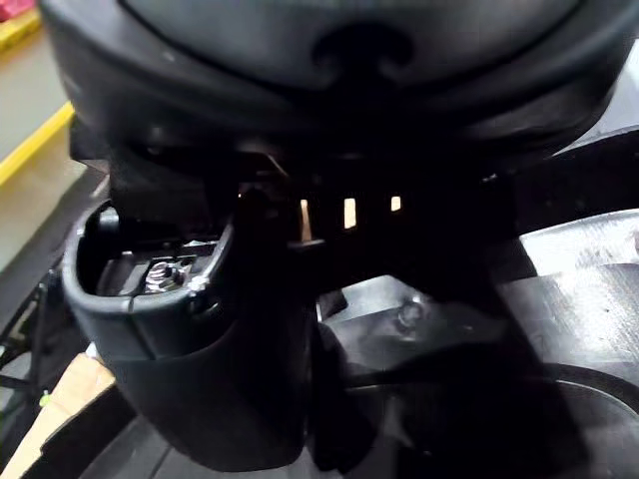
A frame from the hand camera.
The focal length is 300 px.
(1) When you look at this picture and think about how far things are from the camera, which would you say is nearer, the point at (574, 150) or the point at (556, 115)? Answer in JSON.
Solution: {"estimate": "point at (556, 115)"}
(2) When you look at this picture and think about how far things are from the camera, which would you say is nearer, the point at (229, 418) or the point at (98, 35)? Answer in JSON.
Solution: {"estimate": "point at (98, 35)"}
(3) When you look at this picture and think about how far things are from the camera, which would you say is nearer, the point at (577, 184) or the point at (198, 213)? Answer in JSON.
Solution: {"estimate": "point at (198, 213)"}
